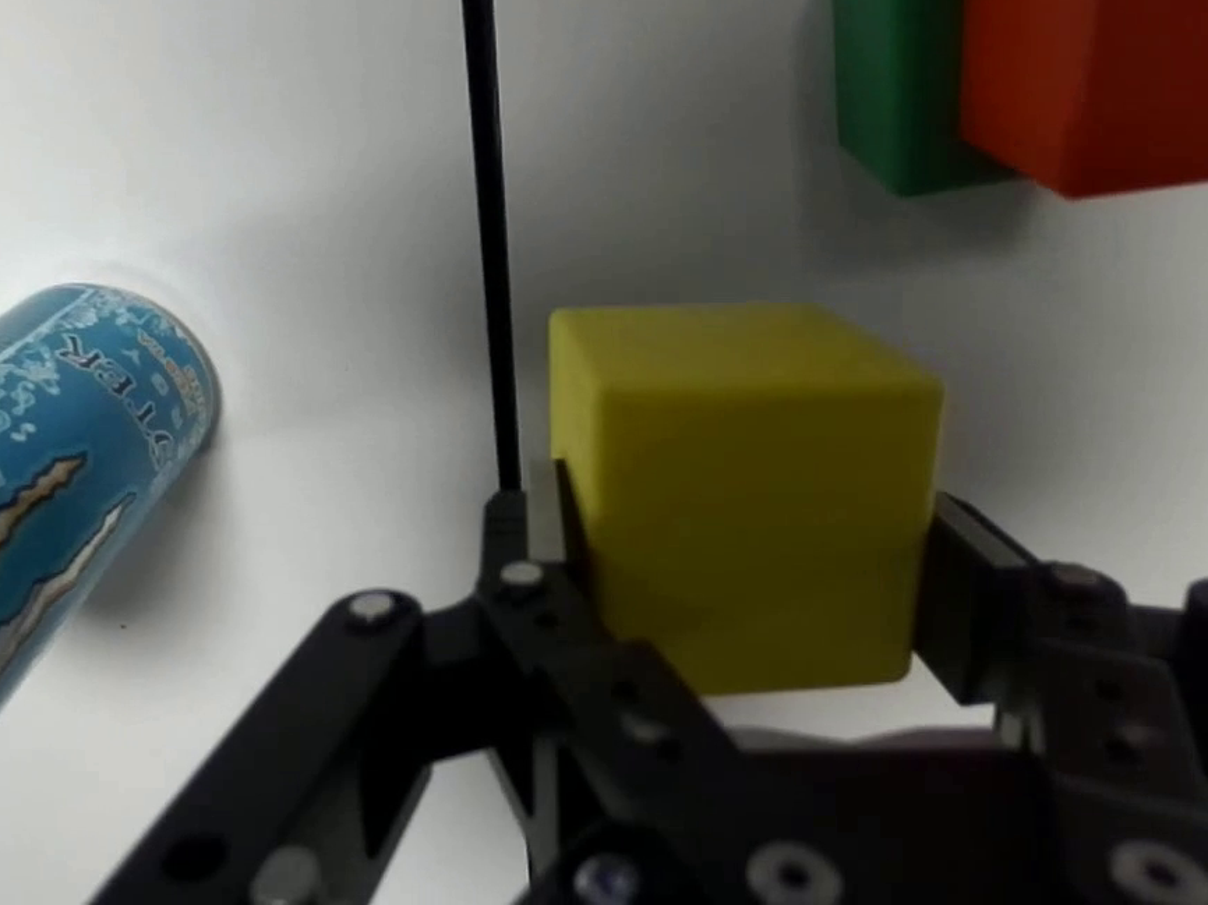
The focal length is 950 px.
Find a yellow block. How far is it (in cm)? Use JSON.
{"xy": [746, 426], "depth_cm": 13.6}
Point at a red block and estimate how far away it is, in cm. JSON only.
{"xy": [1198, 31], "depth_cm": 13.8}
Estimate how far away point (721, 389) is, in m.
0.135
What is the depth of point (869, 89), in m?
0.210
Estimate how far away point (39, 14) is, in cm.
24.4
